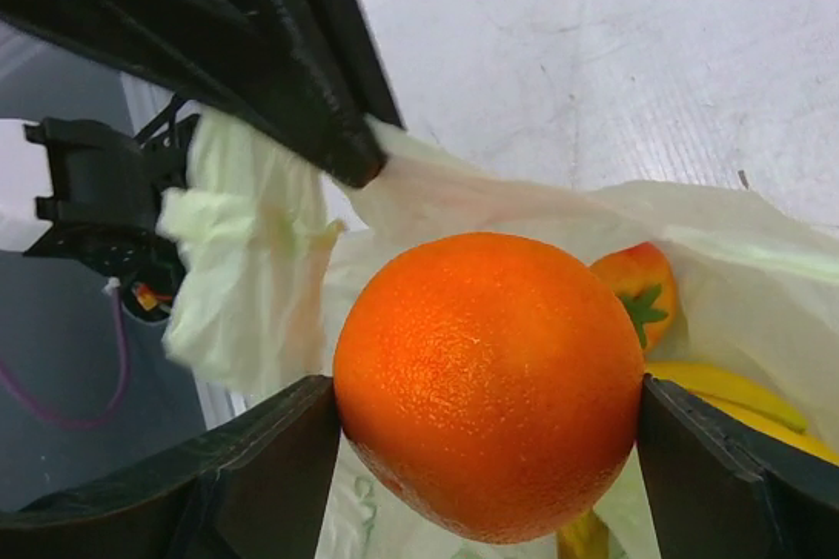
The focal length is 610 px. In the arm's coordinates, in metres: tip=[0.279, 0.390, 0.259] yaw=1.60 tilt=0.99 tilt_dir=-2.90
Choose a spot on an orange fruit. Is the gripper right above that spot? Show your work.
Orange fruit: at (489, 369)
Going straight down, the gripper lands at: (476, 382)
Offset right in the picture ≈ 0.013 m
Offset up in the picture ≈ 0.005 m
Picture right, in the arm's axes = (cos(yaw), sin(yaw)) = (cos(1.60), sin(1.60)) = (-0.029, 1.000)
Picture up, in the arm's axes = (-sin(yaw), cos(yaw)) = (-1.000, -0.029)
Move = offset right * picture right + offset up * picture up = 0.013 * (-0.029, 1.000) + 0.005 * (-1.000, -0.029) = (-0.005, 0.013) m
New position = tip + move = (0.279, 0.390) + (-0.005, 0.013) = (0.274, 0.403) m
Length of the move = sqrt((-0.005)^2 + 0.013^2) = 0.014 m
Lined up (within 0.02 m)? 0.014 < 0.02, so yes
